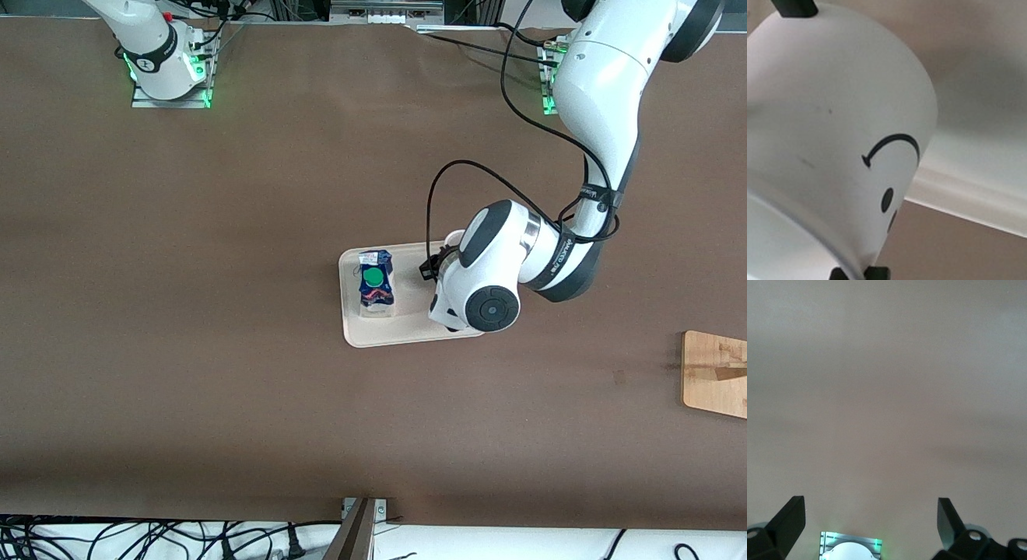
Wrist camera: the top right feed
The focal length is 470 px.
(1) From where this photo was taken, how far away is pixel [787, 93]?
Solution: 15.1 centimetres
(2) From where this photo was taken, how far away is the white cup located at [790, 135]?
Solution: 14.2 centimetres
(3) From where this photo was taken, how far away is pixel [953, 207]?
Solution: 27.6 centimetres
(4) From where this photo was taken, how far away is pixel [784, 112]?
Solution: 14.6 centimetres
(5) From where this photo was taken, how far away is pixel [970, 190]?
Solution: 27.4 centimetres
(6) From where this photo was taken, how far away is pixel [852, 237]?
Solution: 14.8 centimetres
